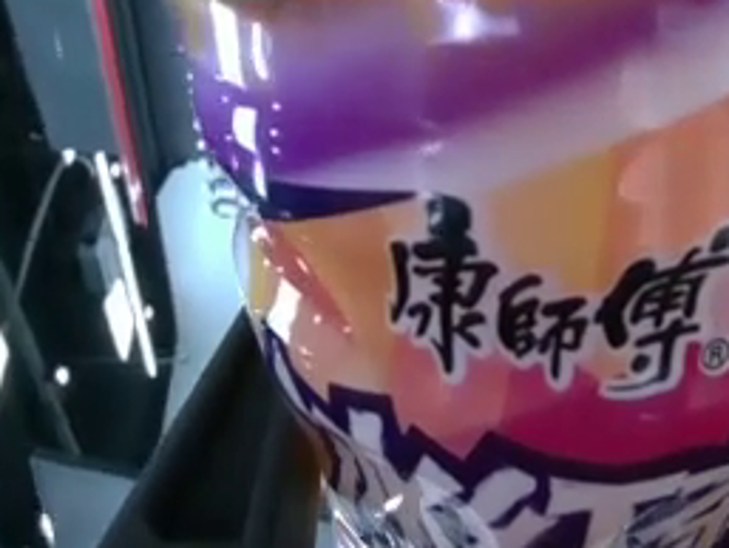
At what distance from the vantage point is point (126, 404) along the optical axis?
4759mm

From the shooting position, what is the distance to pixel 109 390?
4.702 metres

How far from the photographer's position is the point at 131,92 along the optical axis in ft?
7.012

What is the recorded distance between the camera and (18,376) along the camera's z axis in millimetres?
4214
